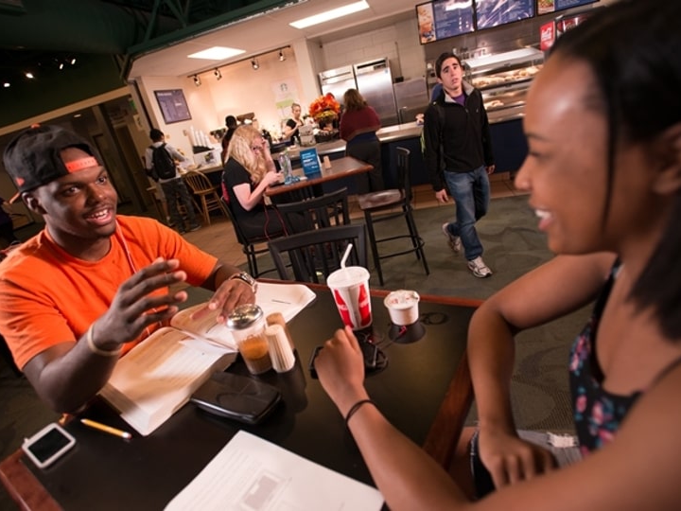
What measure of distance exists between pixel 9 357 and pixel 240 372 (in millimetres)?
3424

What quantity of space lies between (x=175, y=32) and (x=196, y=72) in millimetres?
3268

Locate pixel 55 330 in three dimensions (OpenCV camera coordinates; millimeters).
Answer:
(-877, 231, 1083)

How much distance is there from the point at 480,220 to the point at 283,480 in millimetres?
3754

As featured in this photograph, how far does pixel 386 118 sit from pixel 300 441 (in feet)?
25.3

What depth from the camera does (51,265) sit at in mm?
1209

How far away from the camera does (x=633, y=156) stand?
17.5 inches

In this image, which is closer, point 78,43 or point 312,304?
point 312,304

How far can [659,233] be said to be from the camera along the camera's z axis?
1.64 ft

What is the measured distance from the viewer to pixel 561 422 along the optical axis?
1651 mm

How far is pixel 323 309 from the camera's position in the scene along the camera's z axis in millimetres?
1273

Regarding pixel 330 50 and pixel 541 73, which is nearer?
pixel 541 73

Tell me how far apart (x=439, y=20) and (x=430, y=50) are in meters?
0.93

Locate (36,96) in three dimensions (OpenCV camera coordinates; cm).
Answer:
(-725, -377, 839)

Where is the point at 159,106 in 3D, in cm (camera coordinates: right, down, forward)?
(-351, -288, 684)

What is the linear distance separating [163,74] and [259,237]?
589 centimetres

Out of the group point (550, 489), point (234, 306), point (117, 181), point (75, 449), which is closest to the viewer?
point (550, 489)

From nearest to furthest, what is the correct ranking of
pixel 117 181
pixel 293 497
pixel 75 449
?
pixel 293 497 < pixel 75 449 < pixel 117 181

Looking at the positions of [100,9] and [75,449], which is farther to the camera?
[100,9]

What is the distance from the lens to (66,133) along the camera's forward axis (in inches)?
49.0

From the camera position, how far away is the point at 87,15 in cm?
429

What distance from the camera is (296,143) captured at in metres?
6.89

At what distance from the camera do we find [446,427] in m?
0.74
